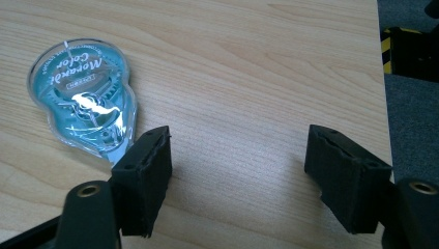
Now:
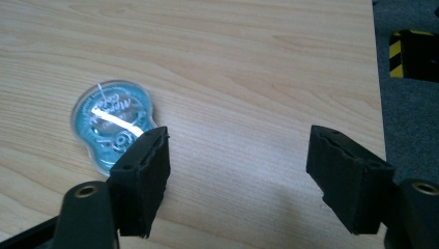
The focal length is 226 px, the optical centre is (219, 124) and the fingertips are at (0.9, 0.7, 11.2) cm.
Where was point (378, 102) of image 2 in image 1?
[381, 75]
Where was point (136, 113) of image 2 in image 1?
[109, 77]
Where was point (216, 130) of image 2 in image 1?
[202, 99]
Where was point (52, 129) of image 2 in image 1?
[8, 93]
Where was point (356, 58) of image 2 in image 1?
[358, 30]
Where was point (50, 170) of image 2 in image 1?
[2, 139]
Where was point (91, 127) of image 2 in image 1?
[53, 88]
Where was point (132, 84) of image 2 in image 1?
[105, 45]
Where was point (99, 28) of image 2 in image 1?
out of view
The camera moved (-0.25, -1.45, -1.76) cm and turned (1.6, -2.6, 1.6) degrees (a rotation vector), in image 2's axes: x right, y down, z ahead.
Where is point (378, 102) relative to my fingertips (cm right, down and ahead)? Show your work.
Same point in image 1: (381, 75)
Lens distortion: small
With the camera's turn undone = (381, 75) rotated by (-1.6, 2.6, -1.6) degrees = (395, 75)
Parallax in y = 75 − 102 = -27 px
Pixels from centre = 75 − 124 = -49 px
Depth = (focal length × move down − pixels from centre × move ahead) ÷ parallax = (226 × (-1.45) − (-49) × (-1.76)) ÷ (-27) = (-327.7 − 86.24) ÷ (-27) = -413.94 ÷ (-27) = 15.3 cm
Right of the camera = (x − centre x) × depth ÷ focal length = (378 − 219) × 15.3 ÷ 226 = 10.8 cm
Down from the camera = (y − centre y) × depth ÷ focal length = (102 − 124) × 15.3 ÷ 226 = -1.5 cm
From the fingertips = (right, down, depth) − fingertips = (10.8, -1.5, 15.3) − (0.9, 0.7, 11.2) = (9.9, -2.2, 4.1) cm
Between the fingers? no
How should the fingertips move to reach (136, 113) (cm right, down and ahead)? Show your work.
Same point in image 1: (109, 77)
Lens distortion: small
With the camera's turn undone = (109, 77) rotated by (-1.6, 2.6, -1.6) degrees = (121, 87)
Parallax in y = 87 − 113 = -26 px
Pixels from centre = 87 − 124 = -37 px
Depth = (focal length × move down − pixels from centre × move ahead) ÷ parallax = (226 × (-1.45) − (-37) × (-1.76)) ÷ (-26) = (-327.7 − 65.12) ÷ (-26) = -392.82 ÷ (-26) = 15.1 cm
Right of the camera = (x − centre x) × depth ÷ focal length = (136 − 219) × 15.1 ÷ 226 = -5.5 cm
Down from the camera = (y − centre y) × depth ÷ focal length = (113 − 124) × 15.1 ÷ 226 = -0.7 cm
From the fingertips = (right, down, depth) − fingertips = (-5.5, -0.7, 15.1) − (0.9, 0.7, 11.2) = (-6.4, -1.4, 3.9) cm
Between the fingers? no
